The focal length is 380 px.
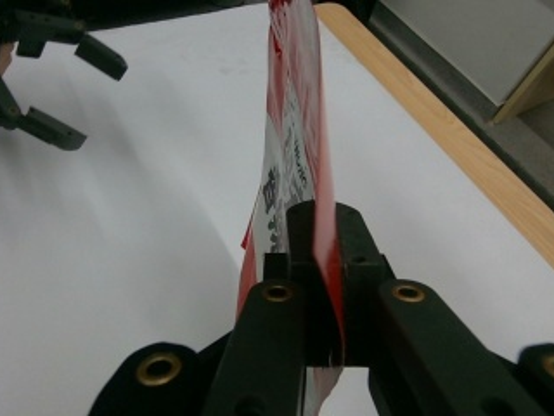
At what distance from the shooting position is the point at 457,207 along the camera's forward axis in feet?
1.29

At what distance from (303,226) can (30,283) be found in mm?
287

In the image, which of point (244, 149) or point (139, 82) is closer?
point (244, 149)

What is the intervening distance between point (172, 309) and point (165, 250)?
0.05 metres

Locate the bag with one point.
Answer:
(296,156)

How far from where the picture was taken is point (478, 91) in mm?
1425

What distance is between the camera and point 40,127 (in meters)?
0.27

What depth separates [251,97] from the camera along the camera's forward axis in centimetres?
44.2

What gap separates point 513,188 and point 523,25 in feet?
3.56

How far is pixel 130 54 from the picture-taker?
1.492ft

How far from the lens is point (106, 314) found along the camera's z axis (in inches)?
11.41

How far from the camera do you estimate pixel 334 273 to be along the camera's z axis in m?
0.08

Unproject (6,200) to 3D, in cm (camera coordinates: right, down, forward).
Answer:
(-23.5, -0.7, 33.1)

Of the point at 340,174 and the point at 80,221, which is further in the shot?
the point at 340,174

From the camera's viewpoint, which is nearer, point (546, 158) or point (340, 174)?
point (340, 174)

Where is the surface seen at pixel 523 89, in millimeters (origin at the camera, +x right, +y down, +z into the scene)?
(867, -417, 1290)

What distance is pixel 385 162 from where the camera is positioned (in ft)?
1.36
